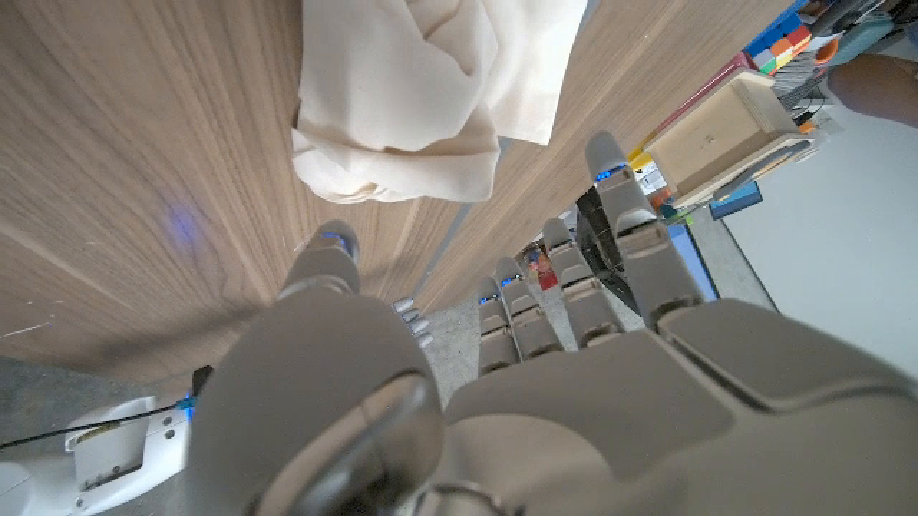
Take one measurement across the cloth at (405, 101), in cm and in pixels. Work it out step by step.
Real size ≈ 17.7 cm
Opposite edges: (300, 101), (558, 101)
Size in pixels = 558 − 300 = 258 px
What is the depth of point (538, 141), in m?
0.251
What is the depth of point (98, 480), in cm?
30.0
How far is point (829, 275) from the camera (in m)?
1.567
